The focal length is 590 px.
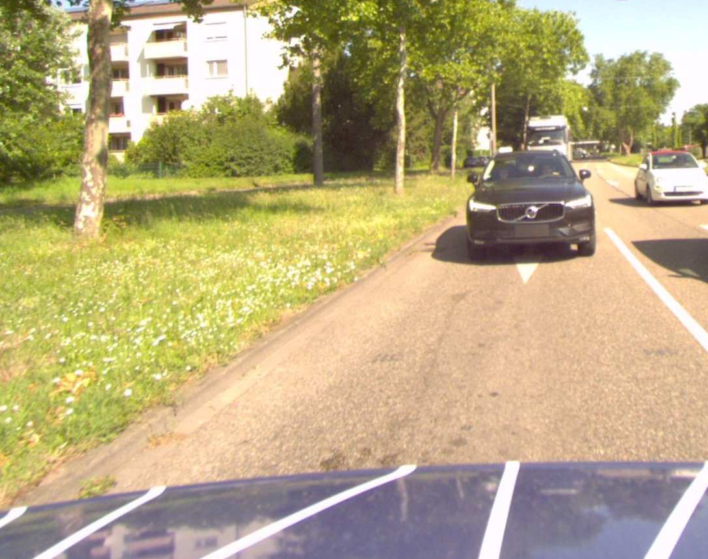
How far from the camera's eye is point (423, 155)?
217ft

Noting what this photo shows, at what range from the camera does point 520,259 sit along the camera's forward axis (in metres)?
9.37

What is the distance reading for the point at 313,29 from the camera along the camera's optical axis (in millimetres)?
15681

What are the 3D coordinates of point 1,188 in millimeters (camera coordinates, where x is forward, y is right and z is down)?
(29359, -14029, -4172)

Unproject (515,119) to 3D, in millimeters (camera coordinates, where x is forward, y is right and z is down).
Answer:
(52994, 15245, -14894)

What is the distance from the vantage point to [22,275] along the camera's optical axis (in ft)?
31.1

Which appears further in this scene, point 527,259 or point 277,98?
point 277,98

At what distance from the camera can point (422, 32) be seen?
67.1 feet

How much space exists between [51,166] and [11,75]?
7852 mm

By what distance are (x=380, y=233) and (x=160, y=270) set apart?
3.74 meters

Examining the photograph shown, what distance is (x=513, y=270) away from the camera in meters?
8.52

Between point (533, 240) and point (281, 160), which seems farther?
point (281, 160)

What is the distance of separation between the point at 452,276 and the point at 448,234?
455 cm

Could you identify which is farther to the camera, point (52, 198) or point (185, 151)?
point (185, 151)

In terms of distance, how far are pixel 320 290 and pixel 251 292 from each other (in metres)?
0.73

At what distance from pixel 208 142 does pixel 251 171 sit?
9.54 feet

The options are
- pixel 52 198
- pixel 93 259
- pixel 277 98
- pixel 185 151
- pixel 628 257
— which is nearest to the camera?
pixel 628 257

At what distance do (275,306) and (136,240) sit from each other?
6.04 metres

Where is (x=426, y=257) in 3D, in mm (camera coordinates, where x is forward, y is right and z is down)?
(10325, 1305, -364)

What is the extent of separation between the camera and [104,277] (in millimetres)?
8850

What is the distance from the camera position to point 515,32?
31.3 metres

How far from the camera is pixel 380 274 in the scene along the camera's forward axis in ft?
27.6

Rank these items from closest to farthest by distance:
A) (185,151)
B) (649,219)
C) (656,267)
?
(656,267) → (649,219) → (185,151)
